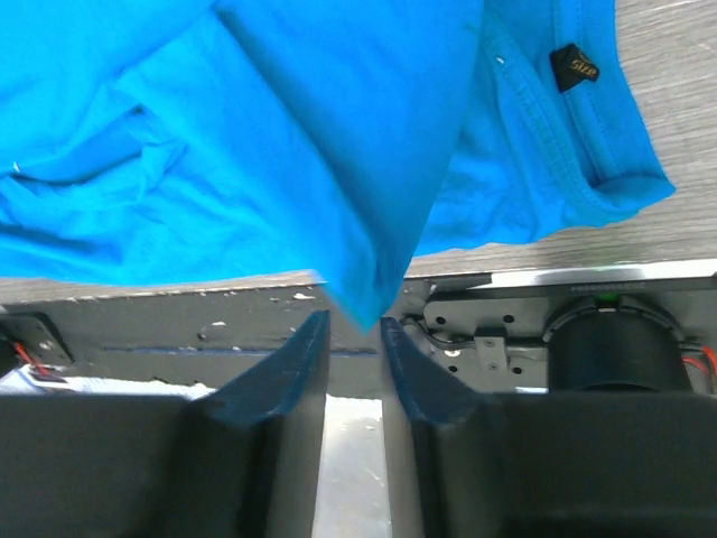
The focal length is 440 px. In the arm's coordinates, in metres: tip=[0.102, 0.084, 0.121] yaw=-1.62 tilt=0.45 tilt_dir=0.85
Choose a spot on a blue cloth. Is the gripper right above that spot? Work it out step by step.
Blue cloth: pixel (132, 161)
Where the gripper would land: (388, 260)
Offset right in the image ≈ -0.188 m
Offset up in the image ≈ -0.002 m
Image right, in the arm's axes = (cos(yaw), sin(yaw)) = (cos(-1.62), sin(-1.62)) = (-0.049, -0.999)
Image up, in the arm's axes = (-sin(yaw), cos(yaw)) = (0.999, -0.049)
Move = offset right × image right + offset up × image up = -0.188 × (-0.049, -0.999) + (-0.002) × (0.999, -0.049) = (0.007, 0.188) m
New position = tip + move = (0.102, 0.084) + (0.007, 0.188) = (0.109, 0.272) m
Distance to move = √(0.007² + 0.188²) = 0.188 m
Lined up (within 0.02 m)? 0.188 ≥ 0.02, so no
